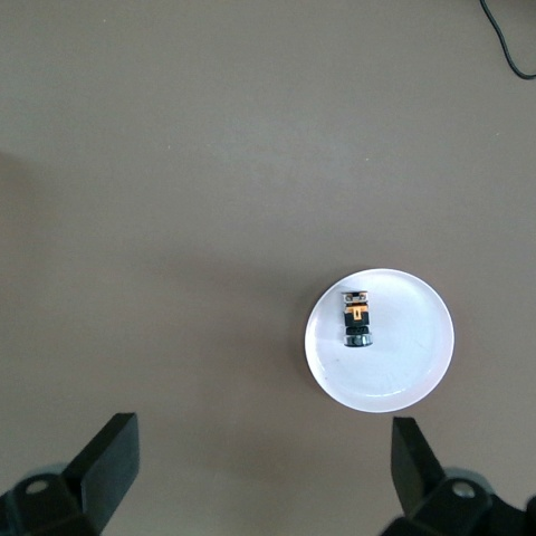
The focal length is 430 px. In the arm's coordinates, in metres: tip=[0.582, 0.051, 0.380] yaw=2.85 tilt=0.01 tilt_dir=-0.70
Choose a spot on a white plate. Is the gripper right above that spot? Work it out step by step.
White plate: pixel (382, 376)
Spot straight below the gripper: (290, 283)
Gap right in the picture: about 0.116 m
Gap up in the picture: about -0.124 m
Picture right, in the arm's axes = (cos(yaw), sin(yaw)) = (cos(2.85), sin(2.85)) = (-0.958, 0.287)
Picture up, in the arm's axes = (-sin(yaw), cos(yaw)) = (-0.287, -0.958)
Move = gap right * picture right + gap up * picture up = 0.116 * (-0.958, 0.287) + (-0.124) * (-0.287, -0.958) = (-0.076, 0.152) m
Target = tip + move = (0.582, 0.051) + (-0.076, 0.152) = (0.506, 0.203) m
Distance to move = sqrt((-0.076)^2 + 0.152^2) = 0.170 m
Lined up (within 0.02 m)? 0.170 >= 0.02, so no
